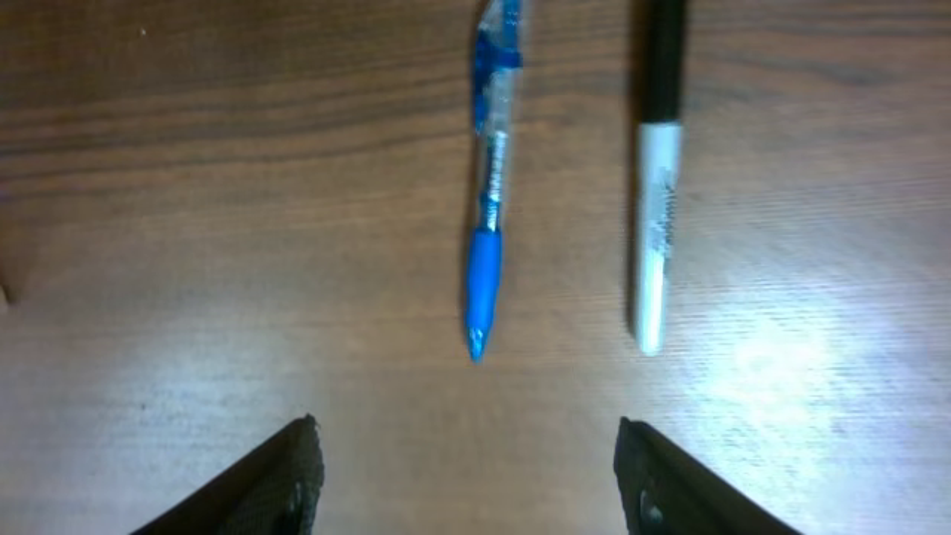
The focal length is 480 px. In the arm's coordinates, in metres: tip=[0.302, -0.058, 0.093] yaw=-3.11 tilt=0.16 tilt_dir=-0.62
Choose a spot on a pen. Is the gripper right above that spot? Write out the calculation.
Pen: pixel (645, 318)
Where the gripper would land: (504, 272)
Error right in the picture ≈ 0.055 m
Error up in the picture ≈ -0.016 m
Picture right, in the arm's axes = (cos(yaw), sin(yaw)) = (cos(-3.11), sin(-3.11)) = (-1.000, -0.032)
Picture up, in the arm's axes = (-sin(yaw), cos(yaw)) = (0.032, -1.000)
Move = error right × picture right + error up × picture up = 0.055 × (-1.000, -0.032) + (-0.016) × (0.032, -1.000) = (-0.056, 0.014) m
New position = tip + move = (0.302, -0.058) + (-0.056, 0.014) = (0.246, -0.044) m
Distance to move = √((-0.056)² + 0.014²) = 0.058 m
Lined up (within 0.02 m)? 0.058 ≥ 0.02, so no
